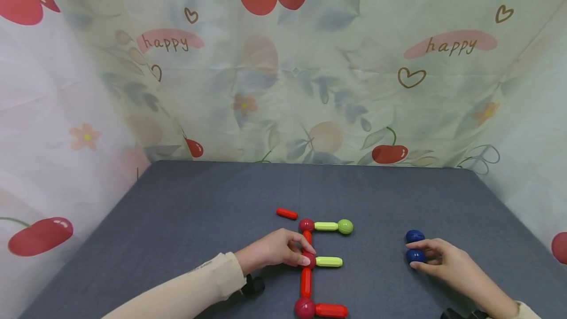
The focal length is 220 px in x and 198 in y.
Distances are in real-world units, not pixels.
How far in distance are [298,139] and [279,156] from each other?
93 millimetres

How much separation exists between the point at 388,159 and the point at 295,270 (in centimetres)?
44.8

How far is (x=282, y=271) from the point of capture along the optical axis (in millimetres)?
440

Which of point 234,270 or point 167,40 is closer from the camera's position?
point 234,270

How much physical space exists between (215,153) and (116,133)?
0.265 metres

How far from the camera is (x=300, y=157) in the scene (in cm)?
71.9

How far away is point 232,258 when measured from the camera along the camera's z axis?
13.54 inches

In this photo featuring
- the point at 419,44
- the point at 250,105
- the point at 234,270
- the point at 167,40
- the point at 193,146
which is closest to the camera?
the point at 234,270

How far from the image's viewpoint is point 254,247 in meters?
0.366

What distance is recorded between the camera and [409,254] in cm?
43.8

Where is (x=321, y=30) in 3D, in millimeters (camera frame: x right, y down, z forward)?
(84, -309, 474)

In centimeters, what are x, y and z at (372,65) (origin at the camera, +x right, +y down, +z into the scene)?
(20.3, -23.6, 49.9)

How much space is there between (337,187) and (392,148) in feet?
0.678

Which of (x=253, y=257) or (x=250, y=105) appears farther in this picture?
(x=250, y=105)

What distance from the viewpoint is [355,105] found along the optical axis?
57.2cm

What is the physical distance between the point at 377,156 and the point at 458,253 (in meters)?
0.349

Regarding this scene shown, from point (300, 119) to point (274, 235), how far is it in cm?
36.3

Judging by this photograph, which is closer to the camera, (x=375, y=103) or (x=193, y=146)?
(x=375, y=103)

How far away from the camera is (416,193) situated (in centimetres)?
59.7

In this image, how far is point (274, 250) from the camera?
0.368 m

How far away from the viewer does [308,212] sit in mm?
547

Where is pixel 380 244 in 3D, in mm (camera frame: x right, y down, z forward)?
(212, 205, 477)

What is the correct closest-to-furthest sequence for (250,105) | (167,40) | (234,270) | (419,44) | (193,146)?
(234,270) → (419,44) → (167,40) → (250,105) → (193,146)
